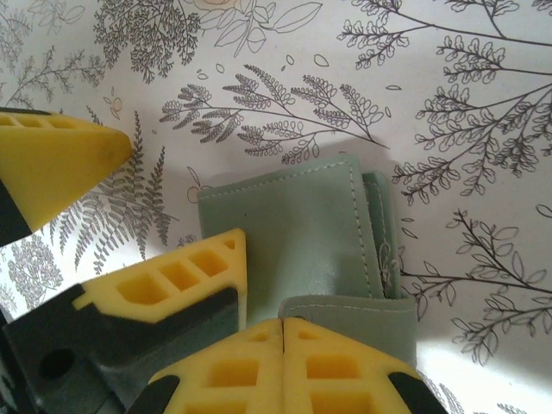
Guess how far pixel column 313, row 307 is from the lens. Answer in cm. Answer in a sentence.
The distance from the camera to pixel column 313, row 307 is 10.5 centimeters.
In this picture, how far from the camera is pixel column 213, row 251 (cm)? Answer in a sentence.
The camera sees pixel column 213, row 251 at a depth of 11.0 centimeters.
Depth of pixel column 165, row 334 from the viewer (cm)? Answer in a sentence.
Pixel column 165, row 334 sits 7.6 centimeters from the camera.
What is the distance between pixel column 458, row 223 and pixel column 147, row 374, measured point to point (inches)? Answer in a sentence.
Between pixel column 458, row 223 and pixel column 147, row 374, the distance is 3.8 inches.
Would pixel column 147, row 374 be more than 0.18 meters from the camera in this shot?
No.
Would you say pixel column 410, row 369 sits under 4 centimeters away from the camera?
No.
